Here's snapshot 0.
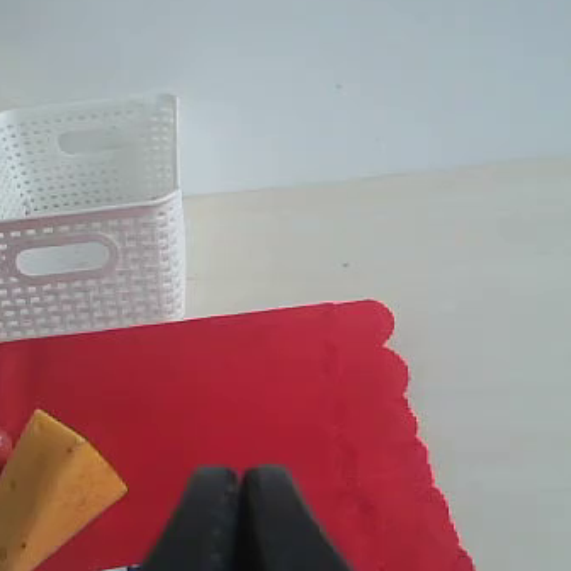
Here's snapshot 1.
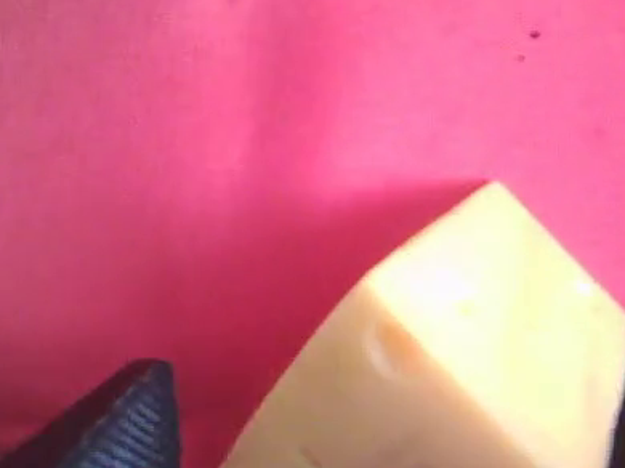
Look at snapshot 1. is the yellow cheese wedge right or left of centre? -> Right.
